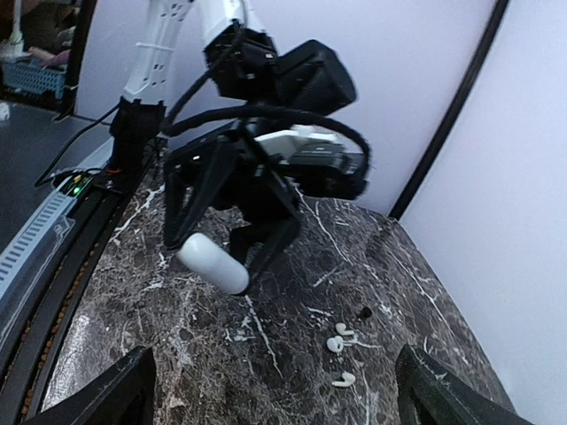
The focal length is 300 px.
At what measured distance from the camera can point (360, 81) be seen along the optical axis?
0.719m

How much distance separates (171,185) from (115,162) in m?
0.371

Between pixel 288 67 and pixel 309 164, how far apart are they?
4.82 inches

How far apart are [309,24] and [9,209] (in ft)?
2.349

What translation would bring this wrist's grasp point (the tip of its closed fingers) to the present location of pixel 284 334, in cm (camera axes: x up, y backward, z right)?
(-10.4, -27.7, 1.2)

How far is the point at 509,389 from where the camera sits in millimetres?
405

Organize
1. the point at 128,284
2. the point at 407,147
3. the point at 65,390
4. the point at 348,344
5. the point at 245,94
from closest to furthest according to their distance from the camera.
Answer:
the point at 65,390, the point at 245,94, the point at 128,284, the point at 348,344, the point at 407,147

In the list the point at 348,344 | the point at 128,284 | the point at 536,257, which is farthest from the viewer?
the point at 536,257

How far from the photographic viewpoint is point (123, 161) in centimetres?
50.9

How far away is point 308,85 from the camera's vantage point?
0.251 meters

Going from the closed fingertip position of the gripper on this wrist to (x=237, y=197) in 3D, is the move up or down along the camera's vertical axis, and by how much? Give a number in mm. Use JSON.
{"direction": "up", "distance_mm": 66}

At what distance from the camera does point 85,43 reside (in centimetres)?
56.7

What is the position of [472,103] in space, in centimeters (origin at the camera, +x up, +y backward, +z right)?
(31.8, -71.1, 57.1)

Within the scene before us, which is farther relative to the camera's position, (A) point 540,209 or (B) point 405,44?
(B) point 405,44

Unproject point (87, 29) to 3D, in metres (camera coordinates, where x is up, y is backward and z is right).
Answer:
(0.441, -0.541, -0.451)

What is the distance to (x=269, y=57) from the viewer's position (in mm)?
288

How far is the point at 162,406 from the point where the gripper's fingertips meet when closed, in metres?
0.219

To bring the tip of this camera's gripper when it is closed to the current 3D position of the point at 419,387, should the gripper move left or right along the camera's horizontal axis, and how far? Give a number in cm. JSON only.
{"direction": "right", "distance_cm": 4.5}

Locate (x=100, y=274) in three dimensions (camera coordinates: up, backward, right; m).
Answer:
(-0.075, -0.329, -0.216)

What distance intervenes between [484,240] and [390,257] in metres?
0.239

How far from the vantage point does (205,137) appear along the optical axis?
21.5 cm

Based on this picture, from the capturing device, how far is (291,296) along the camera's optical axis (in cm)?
43.9

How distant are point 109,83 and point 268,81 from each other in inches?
22.71

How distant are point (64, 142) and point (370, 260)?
0.705 m

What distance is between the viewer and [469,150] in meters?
0.699

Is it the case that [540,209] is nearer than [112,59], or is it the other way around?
[540,209]

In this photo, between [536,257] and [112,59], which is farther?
[112,59]
